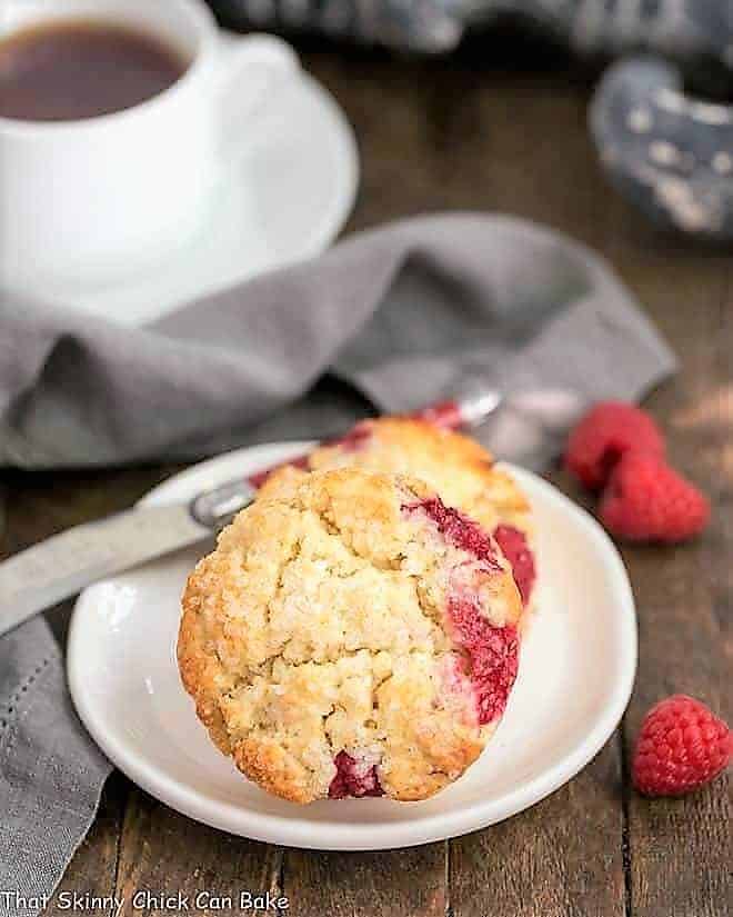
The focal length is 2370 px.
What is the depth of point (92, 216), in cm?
68.1
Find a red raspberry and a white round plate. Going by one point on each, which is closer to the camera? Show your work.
Red raspberry: pixel (652, 501), depth ≈ 64.1 cm
White round plate: pixel (481, 798), depth ≈ 55.7 cm
Compare the depths: 55.7 < 64.1
Closer: white round plate
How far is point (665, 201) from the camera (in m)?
0.728
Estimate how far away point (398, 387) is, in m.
0.685
